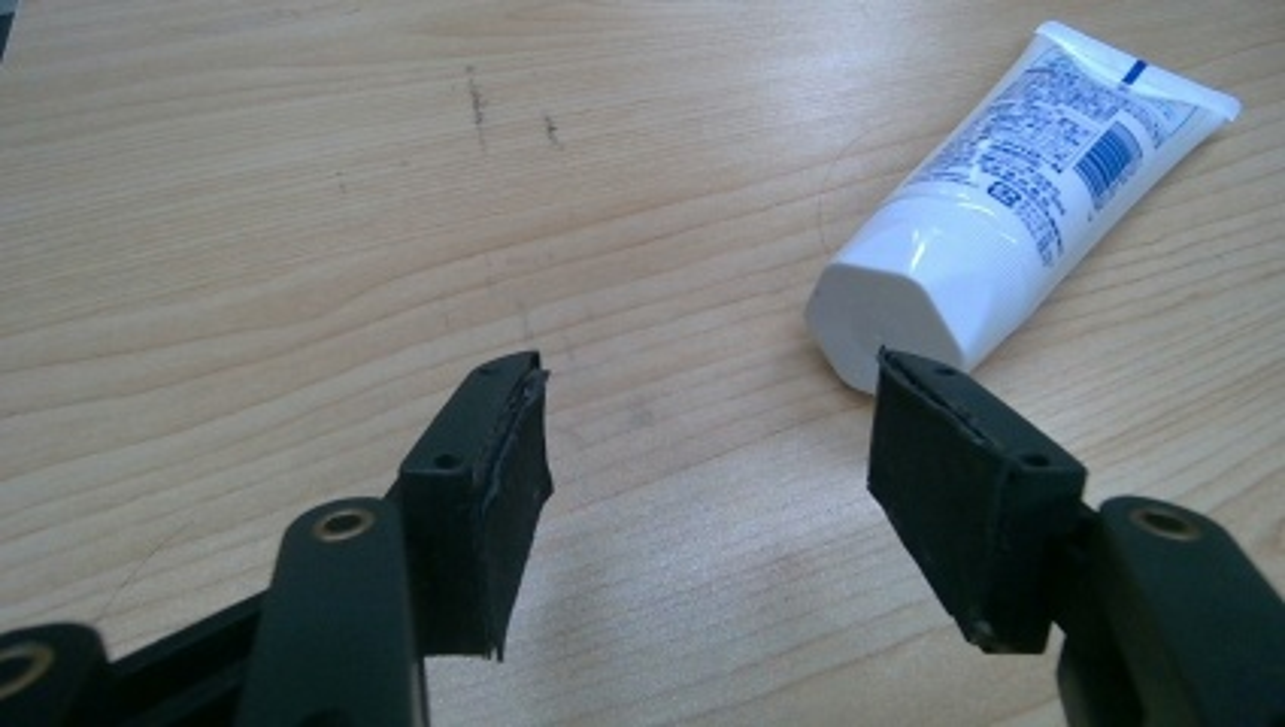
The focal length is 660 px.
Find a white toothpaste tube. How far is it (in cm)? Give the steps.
Position in the image: (1089, 119)
Edges: (944, 142), (1068, 271)
Span in pixels = sqrt((1068 - 944)^2 + (271 - 142)^2) = 179 px
Physical span ≈ 4.0 cm
Depth = focal length * physical span / span in pixels = 660 * 4.0 / 179 = 14.7 cm
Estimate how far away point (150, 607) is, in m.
0.13
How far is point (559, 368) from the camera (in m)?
0.16
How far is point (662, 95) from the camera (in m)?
0.21
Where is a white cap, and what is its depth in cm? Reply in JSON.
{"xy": [925, 292], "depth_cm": 12.2}
